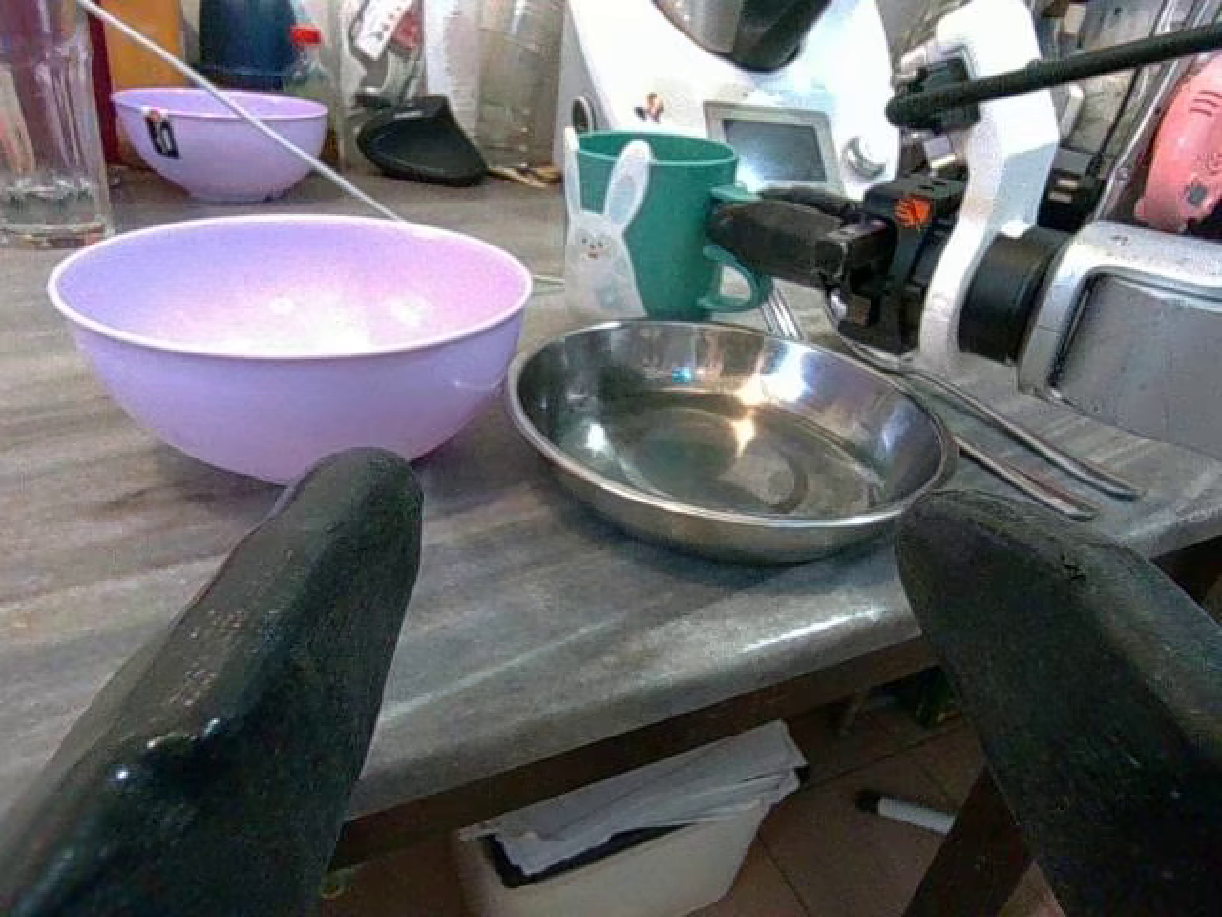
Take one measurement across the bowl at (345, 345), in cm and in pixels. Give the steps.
True span: about 12.0 cm
Endpoints: (87, 355), (518, 339)
Apparent span = sqrt((518 - 87)^2 + (355 - 339)^2) = 431 px
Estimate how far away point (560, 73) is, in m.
0.652
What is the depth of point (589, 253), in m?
0.361
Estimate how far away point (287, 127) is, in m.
0.547
